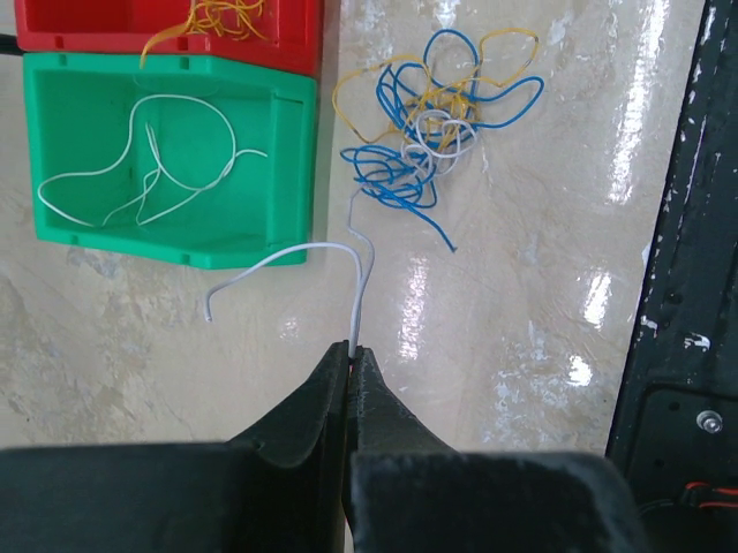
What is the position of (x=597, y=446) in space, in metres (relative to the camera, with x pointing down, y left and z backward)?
(0.113, -0.150, -0.302)

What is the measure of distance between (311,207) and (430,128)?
0.101 m

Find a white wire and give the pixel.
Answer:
[160, 171]

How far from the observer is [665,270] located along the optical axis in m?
0.267

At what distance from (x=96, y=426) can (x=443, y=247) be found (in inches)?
15.30

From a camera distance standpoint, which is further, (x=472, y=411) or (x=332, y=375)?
(x=472, y=411)

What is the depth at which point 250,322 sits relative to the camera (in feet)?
1.193

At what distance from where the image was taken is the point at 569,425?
1.001ft

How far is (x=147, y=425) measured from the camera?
0.421m

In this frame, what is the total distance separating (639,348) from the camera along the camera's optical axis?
280 millimetres

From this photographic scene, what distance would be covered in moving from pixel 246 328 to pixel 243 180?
11.9 centimetres

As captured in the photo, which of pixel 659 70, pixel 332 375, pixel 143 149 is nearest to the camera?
pixel 332 375

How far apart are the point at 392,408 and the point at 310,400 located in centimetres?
1.8

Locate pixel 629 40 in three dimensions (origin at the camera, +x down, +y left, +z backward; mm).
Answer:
(-136, -143, -252)

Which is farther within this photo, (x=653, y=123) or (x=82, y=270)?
(x=82, y=270)

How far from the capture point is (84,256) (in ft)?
1.318

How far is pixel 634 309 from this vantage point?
10.98 inches

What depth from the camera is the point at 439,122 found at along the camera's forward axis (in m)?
0.291
